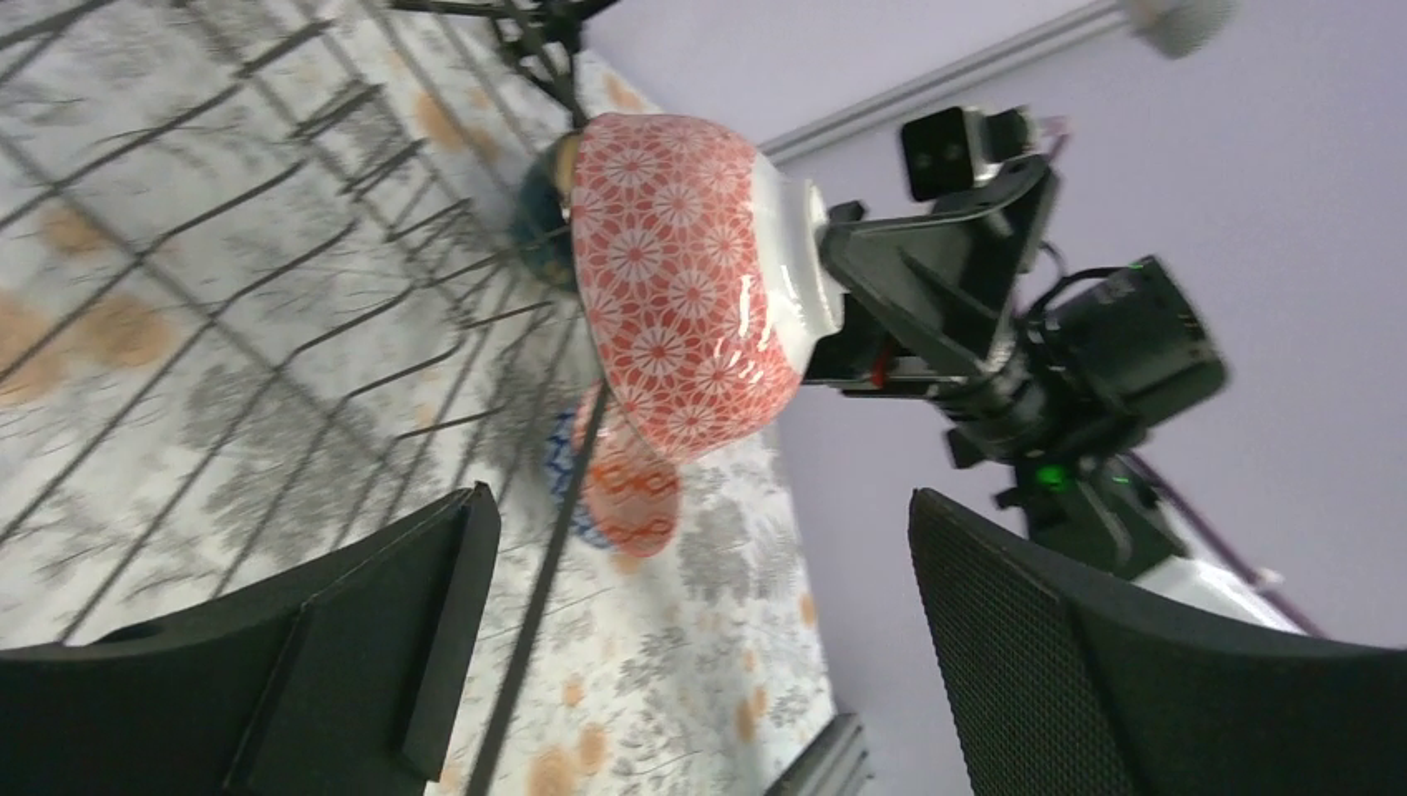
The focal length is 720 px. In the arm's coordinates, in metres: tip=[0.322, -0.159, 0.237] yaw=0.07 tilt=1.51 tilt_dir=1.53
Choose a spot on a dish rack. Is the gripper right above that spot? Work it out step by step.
Dish rack: at (324, 128)
Spot straight below the gripper: (124, 632)
Gap right in the image: about -0.011 m, ignoring height (the point only appears right of the landing spot because of the viewpoint)
Gap up in the image: about 0.260 m
Image right, in the arm's axes = (cos(yaw), sin(yaw)) = (cos(0.07), sin(0.07)) = (0.998, 0.070)
Image up, in the arm's axes = (-sin(yaw), cos(yaw)) = (-0.070, 0.998)
Move = gap right * image right + gap up * image up = -0.011 * (0.998, 0.070) + 0.260 * (-0.070, 0.998) = (-0.029, 0.259) m
New position = tip + move = (0.322, -0.159) + (-0.029, 0.259) = (0.293, 0.100) m
Distance to move = sqrt((-0.029)^2 + 0.259^2) = 0.261 m
Lined up (within 0.02 m)? 0.261 >= 0.02, so no
